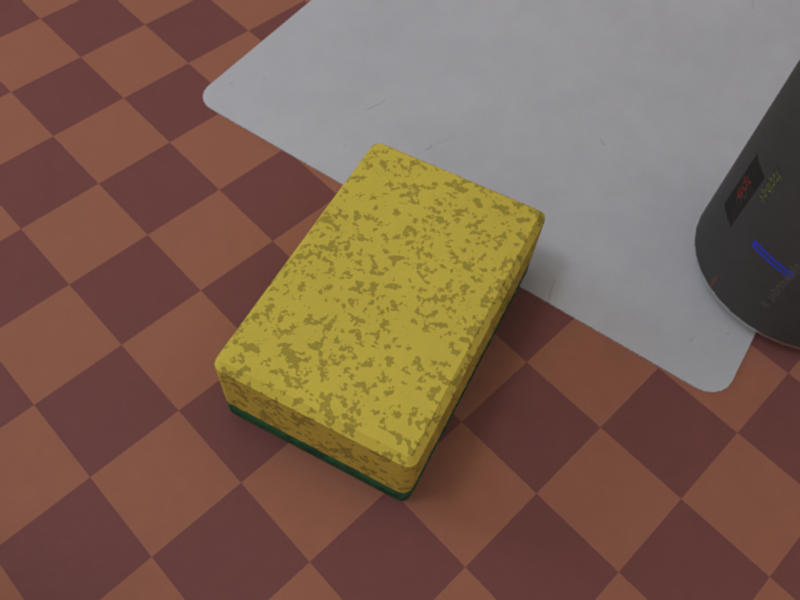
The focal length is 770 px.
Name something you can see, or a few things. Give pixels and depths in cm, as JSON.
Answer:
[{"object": "sponge", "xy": [381, 318], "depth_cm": 20.2}]

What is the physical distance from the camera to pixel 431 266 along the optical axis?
0.211 m

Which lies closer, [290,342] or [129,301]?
[290,342]

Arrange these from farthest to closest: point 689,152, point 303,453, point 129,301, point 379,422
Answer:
point 689,152
point 129,301
point 303,453
point 379,422

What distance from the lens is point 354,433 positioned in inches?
7.29

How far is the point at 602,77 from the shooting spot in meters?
0.298

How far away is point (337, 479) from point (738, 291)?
0.434 feet

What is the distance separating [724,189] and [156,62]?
20.7 centimetres

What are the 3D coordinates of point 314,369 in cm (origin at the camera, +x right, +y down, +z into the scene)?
(-2.2, 1.7, 19.3)

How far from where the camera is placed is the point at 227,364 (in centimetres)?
19.2

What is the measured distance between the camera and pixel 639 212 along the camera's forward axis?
0.264 metres

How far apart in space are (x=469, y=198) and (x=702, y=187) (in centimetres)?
9.9

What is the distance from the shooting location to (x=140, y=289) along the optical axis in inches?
9.35

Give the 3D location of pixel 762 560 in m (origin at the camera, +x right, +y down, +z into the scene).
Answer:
(0.097, 0.070, 0.204)

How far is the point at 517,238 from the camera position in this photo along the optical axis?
0.714 ft

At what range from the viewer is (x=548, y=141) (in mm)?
279

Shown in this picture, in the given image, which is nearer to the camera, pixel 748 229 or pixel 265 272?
pixel 748 229

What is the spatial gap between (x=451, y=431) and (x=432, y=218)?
0.061m
